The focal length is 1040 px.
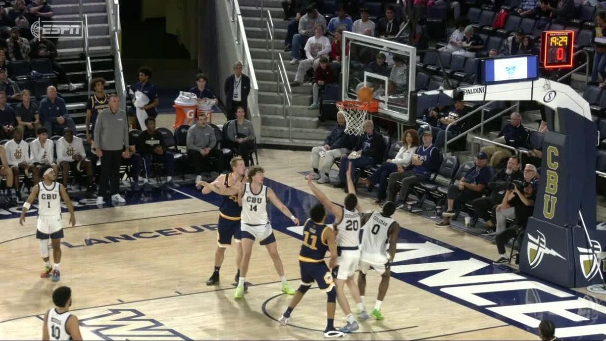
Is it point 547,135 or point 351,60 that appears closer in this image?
point 547,135

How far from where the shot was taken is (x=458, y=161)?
1780cm

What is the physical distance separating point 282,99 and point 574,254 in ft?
34.8

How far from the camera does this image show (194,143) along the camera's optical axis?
19688mm

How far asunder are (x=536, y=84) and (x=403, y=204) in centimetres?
478

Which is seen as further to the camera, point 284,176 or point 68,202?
point 284,176

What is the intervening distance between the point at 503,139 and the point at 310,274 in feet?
25.2

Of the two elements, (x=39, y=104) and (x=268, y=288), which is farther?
(x=39, y=104)

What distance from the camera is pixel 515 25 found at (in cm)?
2288

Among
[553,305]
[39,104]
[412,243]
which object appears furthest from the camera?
[39,104]

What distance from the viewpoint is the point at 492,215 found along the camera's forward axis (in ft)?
53.8

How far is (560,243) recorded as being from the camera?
46.1 ft

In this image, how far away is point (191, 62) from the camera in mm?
30891

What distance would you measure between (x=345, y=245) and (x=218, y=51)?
1446 cm

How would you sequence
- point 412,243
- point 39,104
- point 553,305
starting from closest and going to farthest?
point 553,305, point 412,243, point 39,104

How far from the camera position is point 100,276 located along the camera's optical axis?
46.6ft

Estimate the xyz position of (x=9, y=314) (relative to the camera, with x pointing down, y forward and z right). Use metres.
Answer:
(1.75, 12.67, -3.56)

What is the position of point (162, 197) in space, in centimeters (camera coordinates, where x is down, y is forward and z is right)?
(48, 1889, -254)

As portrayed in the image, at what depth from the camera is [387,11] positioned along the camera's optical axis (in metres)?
23.7

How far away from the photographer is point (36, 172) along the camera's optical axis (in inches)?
711

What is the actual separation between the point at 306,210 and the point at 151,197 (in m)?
2.93

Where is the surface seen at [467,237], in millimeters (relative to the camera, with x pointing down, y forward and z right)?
(1058, 16438, 2589)

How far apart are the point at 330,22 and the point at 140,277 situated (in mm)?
11572
